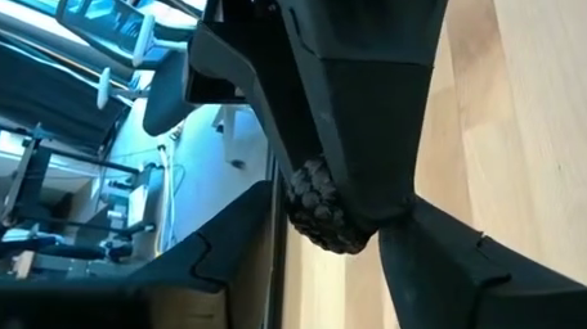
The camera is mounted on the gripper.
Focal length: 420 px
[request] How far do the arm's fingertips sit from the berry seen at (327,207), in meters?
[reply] 0.025 meters
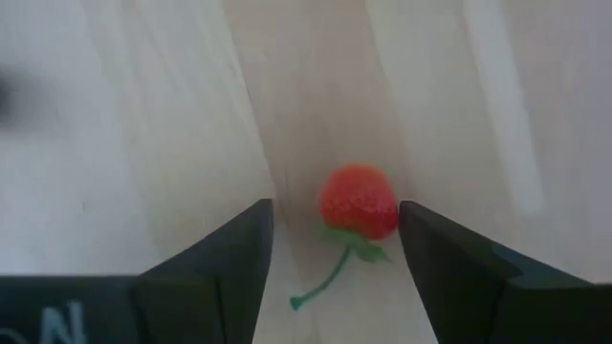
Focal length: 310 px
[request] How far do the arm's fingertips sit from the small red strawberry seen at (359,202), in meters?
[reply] 0.013 meters
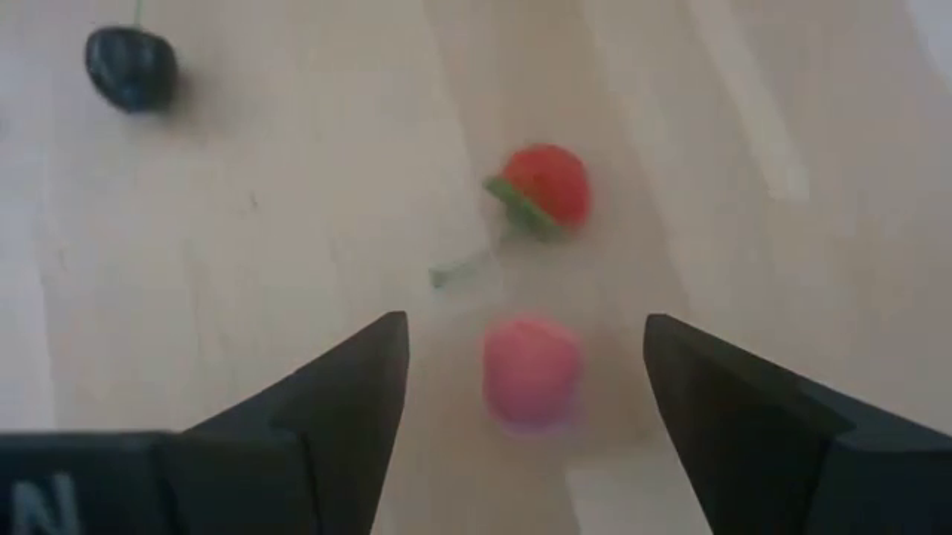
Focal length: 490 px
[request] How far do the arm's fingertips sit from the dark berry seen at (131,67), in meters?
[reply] 0.146 meters
